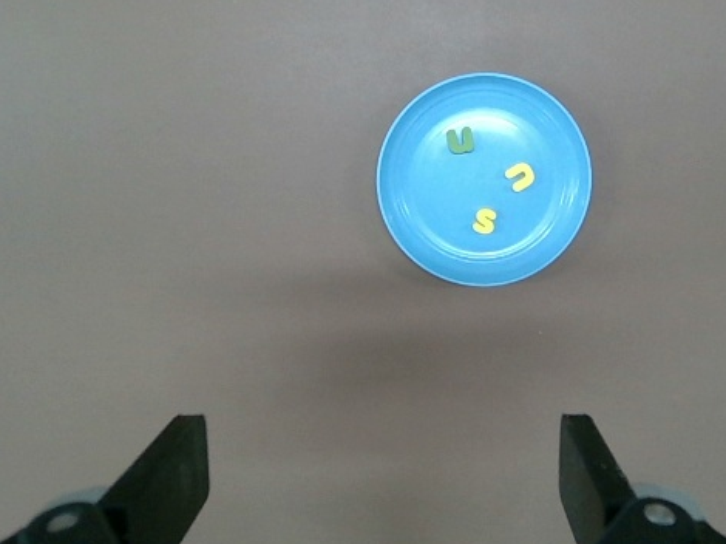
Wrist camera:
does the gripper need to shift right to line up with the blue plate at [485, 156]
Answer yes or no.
yes

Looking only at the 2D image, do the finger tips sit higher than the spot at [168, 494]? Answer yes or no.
yes

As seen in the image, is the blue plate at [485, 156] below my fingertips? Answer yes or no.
no

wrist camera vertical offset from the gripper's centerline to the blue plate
up: 6.9 centimetres

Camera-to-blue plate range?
56.9 centimetres

